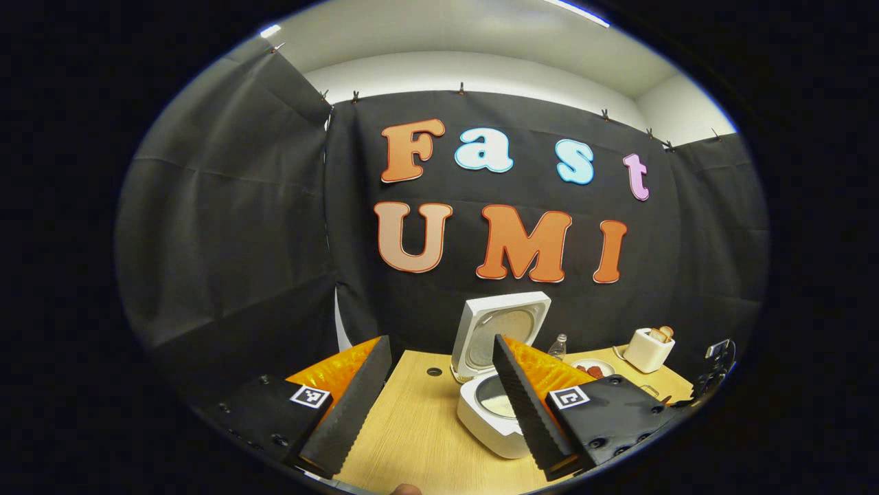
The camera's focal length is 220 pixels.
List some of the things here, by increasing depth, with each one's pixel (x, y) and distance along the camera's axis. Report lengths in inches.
1. white rice cooker: [484, 408]; 12.8 in
2. clear plastic bottle: [557, 350]; 21.5 in
3. blue letter: [577, 157]; 27.8 in
4. orange letter: [613, 231]; 27.8 in
5. blue letter: [487, 148]; 29.8 in
6. orange letter: [507, 234]; 30.2 in
7. orange letter: [401, 166]; 31.9 in
8. orange letter: [391, 215]; 33.2 in

